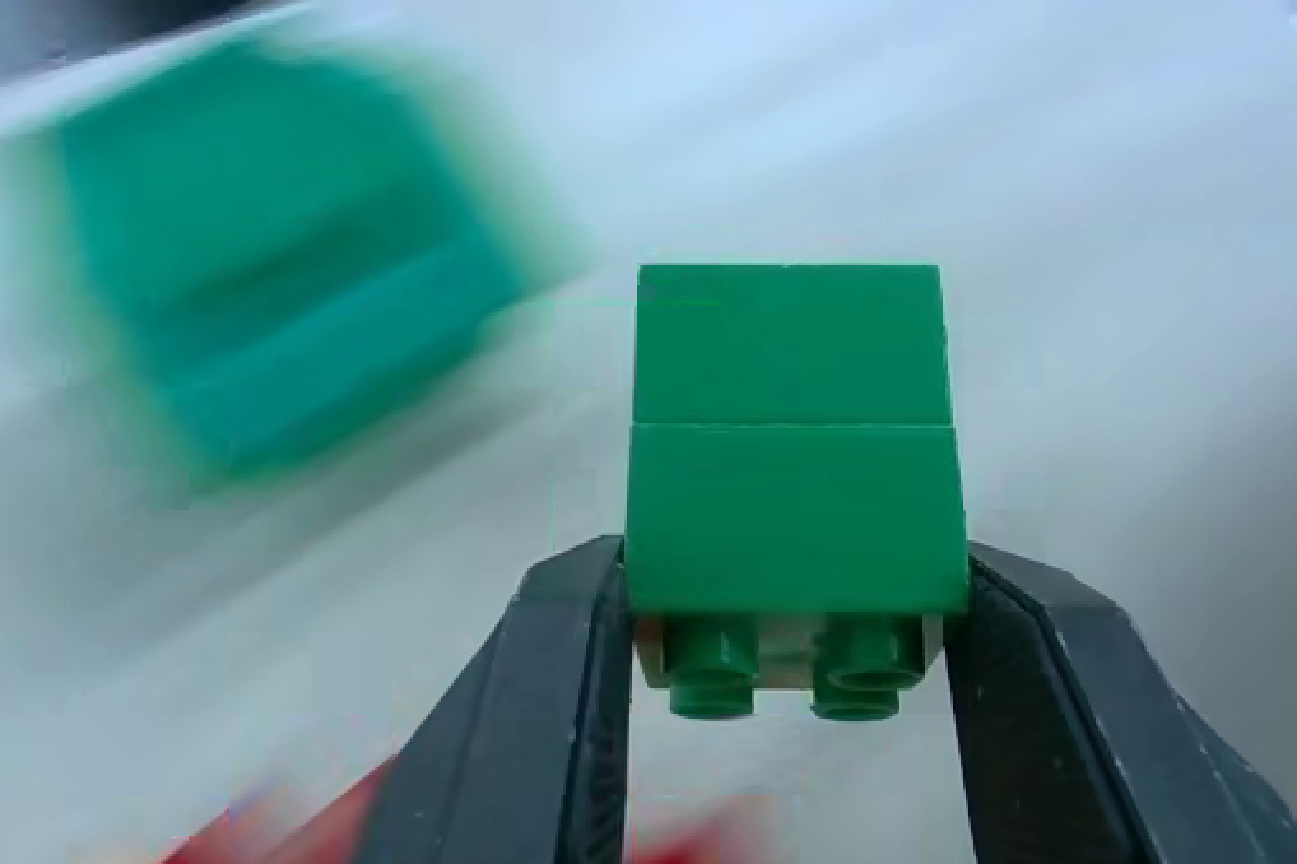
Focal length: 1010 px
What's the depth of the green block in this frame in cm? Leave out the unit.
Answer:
9.1
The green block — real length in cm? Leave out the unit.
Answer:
4.2
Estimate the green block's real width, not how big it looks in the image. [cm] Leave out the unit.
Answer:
3.0
